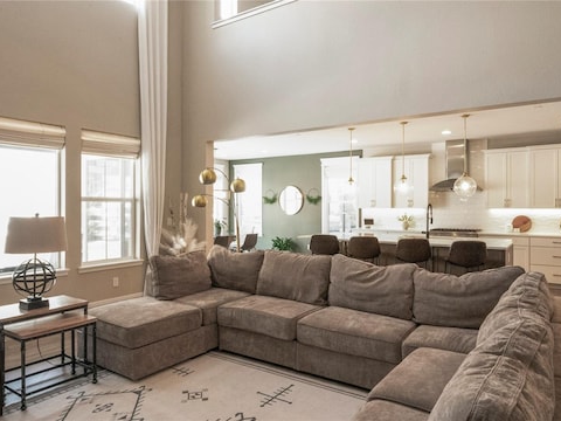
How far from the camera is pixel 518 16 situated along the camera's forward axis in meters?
3.82

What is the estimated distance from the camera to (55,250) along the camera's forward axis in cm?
313

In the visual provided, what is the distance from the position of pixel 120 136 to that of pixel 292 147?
415cm

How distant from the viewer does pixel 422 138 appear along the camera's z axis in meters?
7.77

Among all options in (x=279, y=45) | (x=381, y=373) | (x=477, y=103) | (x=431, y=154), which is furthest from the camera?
(x=431, y=154)

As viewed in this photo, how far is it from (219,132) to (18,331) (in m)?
3.86

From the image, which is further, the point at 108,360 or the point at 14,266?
the point at 14,266

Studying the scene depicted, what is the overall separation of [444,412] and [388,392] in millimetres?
905

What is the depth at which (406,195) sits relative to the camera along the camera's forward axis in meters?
8.39

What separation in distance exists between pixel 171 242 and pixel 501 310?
5.07 meters

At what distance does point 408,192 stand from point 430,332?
582 centimetres

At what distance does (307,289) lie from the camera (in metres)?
3.82

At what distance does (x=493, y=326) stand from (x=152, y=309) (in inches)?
108

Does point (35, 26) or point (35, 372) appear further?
point (35, 26)

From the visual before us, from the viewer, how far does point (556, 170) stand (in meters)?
6.90

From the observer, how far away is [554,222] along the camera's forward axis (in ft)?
23.7

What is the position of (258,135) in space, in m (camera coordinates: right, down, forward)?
(-0.29, -1.04, 5.67)

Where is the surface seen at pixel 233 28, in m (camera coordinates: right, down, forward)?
(-0.67, -2.59, 5.90)

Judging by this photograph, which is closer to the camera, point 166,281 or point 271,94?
point 166,281

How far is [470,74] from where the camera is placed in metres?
4.06

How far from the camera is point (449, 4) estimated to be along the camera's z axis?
418 centimetres

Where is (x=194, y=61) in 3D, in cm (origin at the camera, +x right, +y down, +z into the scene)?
(-131, -228, 635)

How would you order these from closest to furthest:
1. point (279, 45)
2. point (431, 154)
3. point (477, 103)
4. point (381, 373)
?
point (381, 373) < point (477, 103) < point (279, 45) < point (431, 154)
